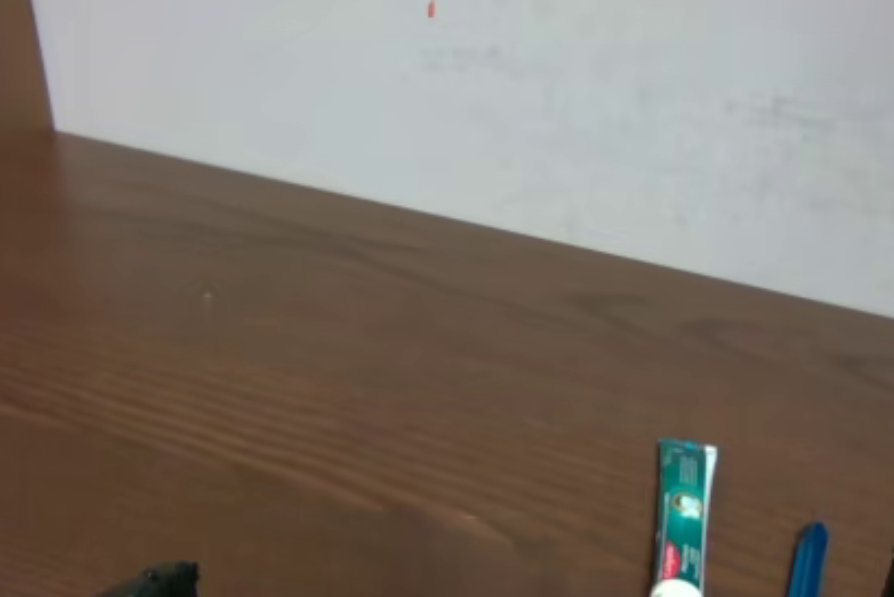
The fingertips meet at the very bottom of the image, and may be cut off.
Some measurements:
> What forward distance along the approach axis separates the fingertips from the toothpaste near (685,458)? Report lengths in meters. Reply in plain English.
The approach-axis offset between the TCP and the toothpaste near (685,458) is 0.24 m.
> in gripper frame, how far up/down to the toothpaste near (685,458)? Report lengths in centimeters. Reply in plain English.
The TCP, moving up or down in the gripper's own frame to center on the toothpaste near (685,458), needs to go 15 cm down.
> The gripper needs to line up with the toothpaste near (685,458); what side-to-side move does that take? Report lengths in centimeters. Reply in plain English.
Compared with the fingertips, the toothpaste near (685,458) sits off to the side by 8 cm to the right.
